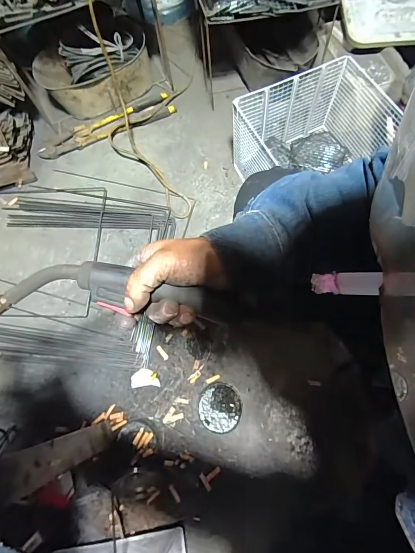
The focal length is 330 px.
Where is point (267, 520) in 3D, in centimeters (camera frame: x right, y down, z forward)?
(12.3, 47.0, 72.4)

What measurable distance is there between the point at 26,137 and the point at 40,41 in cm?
38.2

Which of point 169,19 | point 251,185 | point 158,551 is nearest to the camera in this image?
point 251,185

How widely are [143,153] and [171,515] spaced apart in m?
0.86

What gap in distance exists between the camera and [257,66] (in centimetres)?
82.4

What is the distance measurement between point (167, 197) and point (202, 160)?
0.15 m

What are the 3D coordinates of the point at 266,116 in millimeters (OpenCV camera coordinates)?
(152, -412, 775)

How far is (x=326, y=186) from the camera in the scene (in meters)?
0.33

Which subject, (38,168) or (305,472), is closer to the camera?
(305,472)

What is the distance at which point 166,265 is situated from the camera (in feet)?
0.92

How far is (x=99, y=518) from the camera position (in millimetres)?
740

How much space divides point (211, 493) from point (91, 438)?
27.6 cm

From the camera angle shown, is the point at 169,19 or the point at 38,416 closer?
the point at 38,416

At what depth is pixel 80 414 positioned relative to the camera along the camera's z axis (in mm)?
788

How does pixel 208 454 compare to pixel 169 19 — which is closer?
pixel 208 454

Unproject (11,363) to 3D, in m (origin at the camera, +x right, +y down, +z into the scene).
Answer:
(-0.457, 0.192, 0.829)

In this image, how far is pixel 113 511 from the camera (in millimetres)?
727

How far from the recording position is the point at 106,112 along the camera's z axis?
97.5 centimetres

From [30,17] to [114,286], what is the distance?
725 millimetres

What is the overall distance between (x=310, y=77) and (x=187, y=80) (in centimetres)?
48.1

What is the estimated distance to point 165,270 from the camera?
28.2 centimetres

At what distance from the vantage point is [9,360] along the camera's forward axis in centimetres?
83.0

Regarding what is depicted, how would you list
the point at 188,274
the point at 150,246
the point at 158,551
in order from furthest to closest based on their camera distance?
the point at 158,551, the point at 150,246, the point at 188,274
